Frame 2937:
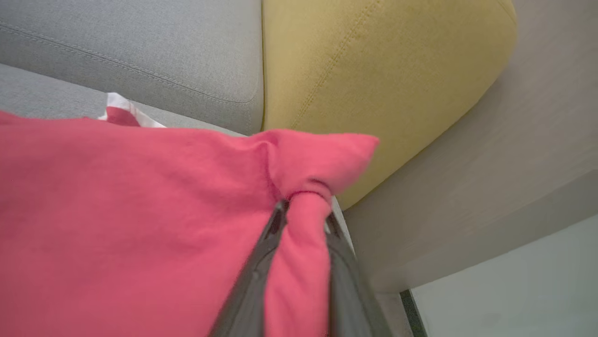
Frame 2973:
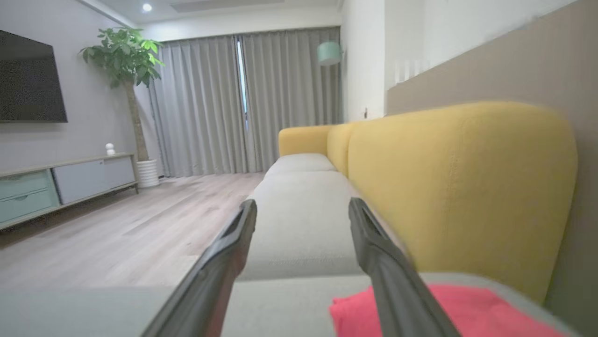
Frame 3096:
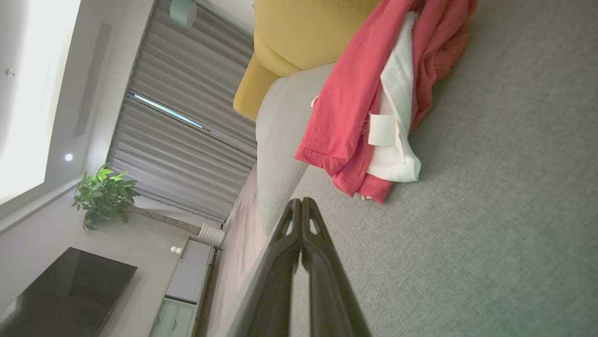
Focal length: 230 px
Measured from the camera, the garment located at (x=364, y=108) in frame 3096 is 19.8 cm away.
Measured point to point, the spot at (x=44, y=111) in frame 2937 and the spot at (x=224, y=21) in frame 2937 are 45.7 cm apart.
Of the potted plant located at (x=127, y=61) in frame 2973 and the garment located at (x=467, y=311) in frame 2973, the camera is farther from the potted plant.
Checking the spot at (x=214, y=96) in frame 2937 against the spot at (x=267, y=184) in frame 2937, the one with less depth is the spot at (x=267, y=184) in frame 2937.
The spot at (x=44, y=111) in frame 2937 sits 18.9 cm from the camera.
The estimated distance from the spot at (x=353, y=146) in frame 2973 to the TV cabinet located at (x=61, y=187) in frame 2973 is 233.7 cm.
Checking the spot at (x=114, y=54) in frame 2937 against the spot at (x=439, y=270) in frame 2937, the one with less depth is the spot at (x=114, y=54) in frame 2937.
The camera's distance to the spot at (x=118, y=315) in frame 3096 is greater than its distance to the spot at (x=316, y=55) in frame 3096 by 125.1 cm.
